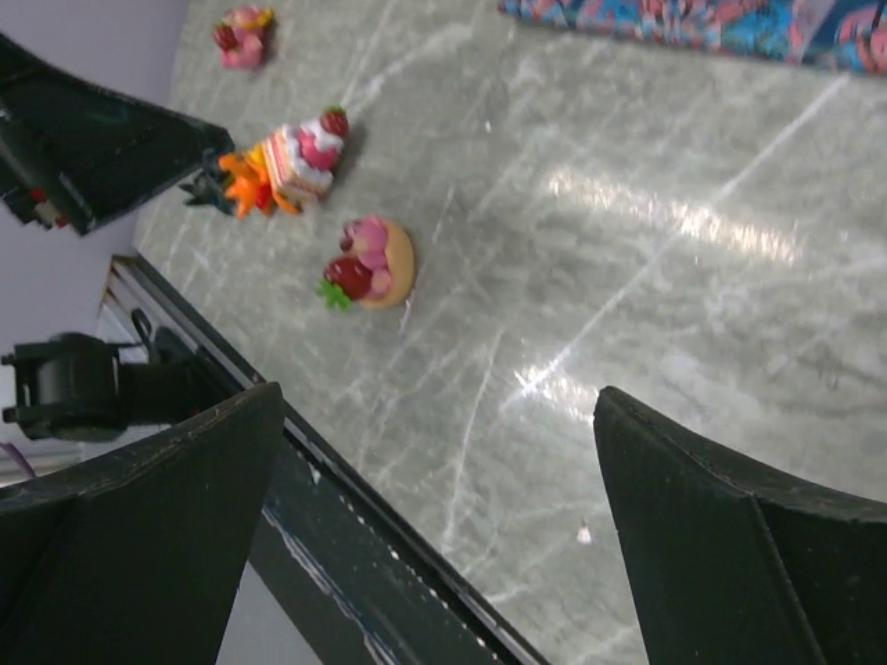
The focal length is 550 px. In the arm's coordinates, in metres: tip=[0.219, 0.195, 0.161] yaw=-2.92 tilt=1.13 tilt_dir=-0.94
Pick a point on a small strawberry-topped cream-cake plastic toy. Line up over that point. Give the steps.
Small strawberry-topped cream-cake plastic toy: pixel (302, 153)
Where the gripper would land: (651, 392)
Error right in the picture: about -0.240 m
Error up in the picture: about 0.177 m
Picture right, in the arm's axes = (cos(yaw), sin(yaw)) = (cos(-2.92), sin(-2.92)) = (-0.976, -0.220)
Picture up, in the arm's axes = (-sin(yaw), cos(yaw)) = (0.220, -0.976)
Move = error right * picture right + error up * picture up = -0.240 * (-0.976, -0.220) + 0.177 * (0.220, -0.976) = (0.273, -0.120) m
New position = tip + move = (0.219, 0.195) + (0.273, -0.120) = (0.492, 0.075) m
Distance to move = sqrt(0.273^2 + (-0.120)^2) = 0.298 m
Already lined up (within 0.02 m)? 0.298 >= 0.02, so no
